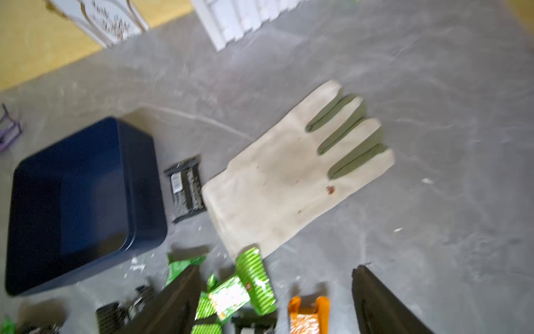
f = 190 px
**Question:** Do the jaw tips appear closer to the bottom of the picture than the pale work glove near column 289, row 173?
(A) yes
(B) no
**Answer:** (A) yes

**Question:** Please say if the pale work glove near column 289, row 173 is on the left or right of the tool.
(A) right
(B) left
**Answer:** (A) right

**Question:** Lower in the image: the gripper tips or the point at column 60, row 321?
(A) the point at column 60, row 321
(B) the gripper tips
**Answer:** (A) the point at column 60, row 321

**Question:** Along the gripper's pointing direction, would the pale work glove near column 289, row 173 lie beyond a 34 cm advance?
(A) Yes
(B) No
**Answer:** (B) No

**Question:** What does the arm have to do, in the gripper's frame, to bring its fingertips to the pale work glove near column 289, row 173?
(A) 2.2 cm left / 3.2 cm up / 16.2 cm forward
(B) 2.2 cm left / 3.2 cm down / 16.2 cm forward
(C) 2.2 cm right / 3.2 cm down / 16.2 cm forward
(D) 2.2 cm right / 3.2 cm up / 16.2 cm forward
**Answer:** (C) 2.2 cm right / 3.2 cm down / 16.2 cm forward

